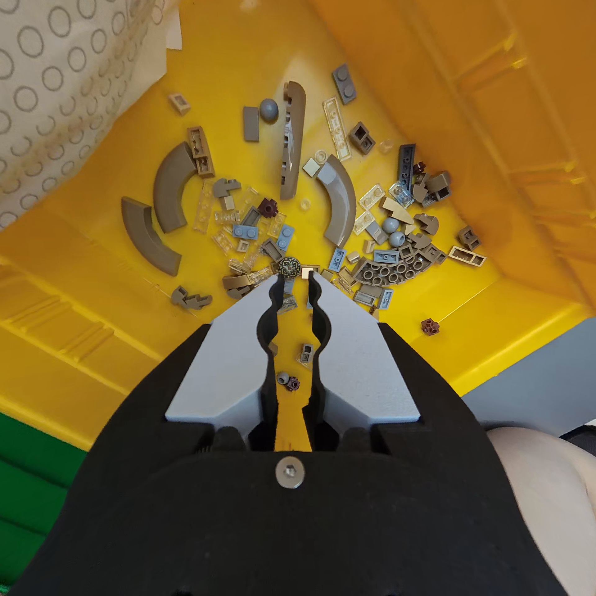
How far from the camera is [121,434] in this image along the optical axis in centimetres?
6.1

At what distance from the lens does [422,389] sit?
0.232ft

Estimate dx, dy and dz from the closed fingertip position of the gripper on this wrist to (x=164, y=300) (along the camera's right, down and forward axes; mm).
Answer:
(-95, 16, 25)

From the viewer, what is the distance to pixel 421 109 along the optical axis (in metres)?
0.12

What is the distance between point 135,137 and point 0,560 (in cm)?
25.0

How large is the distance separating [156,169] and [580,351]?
35.9 centimetres

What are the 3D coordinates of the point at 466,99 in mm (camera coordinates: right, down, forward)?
(67, -80, 100)

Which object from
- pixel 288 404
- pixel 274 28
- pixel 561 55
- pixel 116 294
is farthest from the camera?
pixel 288 404

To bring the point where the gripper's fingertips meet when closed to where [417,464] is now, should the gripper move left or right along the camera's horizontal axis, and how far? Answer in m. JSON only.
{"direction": "right", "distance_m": 0.027}

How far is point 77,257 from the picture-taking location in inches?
5.89

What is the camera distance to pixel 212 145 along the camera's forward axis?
146 millimetres

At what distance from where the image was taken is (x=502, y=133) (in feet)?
0.33

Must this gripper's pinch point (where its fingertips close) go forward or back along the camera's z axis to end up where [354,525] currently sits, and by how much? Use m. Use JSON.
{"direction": "back", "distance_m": 0.109}

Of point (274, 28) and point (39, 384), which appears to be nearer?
point (39, 384)

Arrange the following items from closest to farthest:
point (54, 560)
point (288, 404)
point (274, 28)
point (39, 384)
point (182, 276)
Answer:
point (54, 560) < point (39, 384) < point (274, 28) < point (182, 276) < point (288, 404)

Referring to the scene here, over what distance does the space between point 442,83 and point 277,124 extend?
82 millimetres

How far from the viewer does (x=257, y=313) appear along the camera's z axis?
0.10 meters

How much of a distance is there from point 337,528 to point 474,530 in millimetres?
23

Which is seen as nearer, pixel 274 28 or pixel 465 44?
pixel 465 44

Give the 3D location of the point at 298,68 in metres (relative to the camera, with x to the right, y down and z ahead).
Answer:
(0.000, -0.122, 0.133)

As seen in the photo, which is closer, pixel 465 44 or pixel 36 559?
pixel 36 559

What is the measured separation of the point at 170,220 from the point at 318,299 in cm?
11.0

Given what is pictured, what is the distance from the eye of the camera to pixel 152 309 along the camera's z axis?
6.53 inches

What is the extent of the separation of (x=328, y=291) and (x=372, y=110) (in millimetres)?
110

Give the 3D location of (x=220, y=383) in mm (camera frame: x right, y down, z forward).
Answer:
(-23, 25, 73)

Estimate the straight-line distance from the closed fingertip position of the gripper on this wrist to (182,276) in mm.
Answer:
85

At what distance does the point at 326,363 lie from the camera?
0.258 ft
